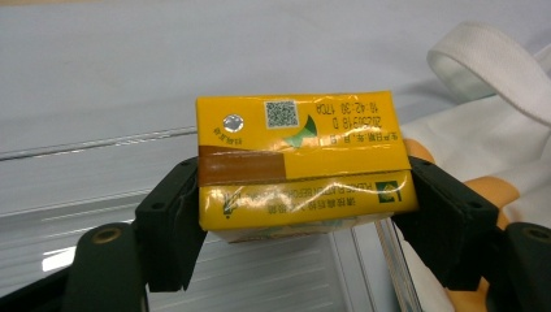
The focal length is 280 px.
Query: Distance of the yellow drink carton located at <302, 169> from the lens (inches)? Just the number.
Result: 2.9
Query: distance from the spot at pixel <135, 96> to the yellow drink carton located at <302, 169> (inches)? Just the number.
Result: 6.9
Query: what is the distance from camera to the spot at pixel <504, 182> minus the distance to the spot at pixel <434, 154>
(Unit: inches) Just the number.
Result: -1.3
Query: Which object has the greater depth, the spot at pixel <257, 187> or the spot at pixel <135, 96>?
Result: spot at pixel <135, 96>
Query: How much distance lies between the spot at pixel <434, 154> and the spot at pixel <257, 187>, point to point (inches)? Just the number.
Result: 6.1
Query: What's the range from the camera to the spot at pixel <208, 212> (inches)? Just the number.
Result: 2.8
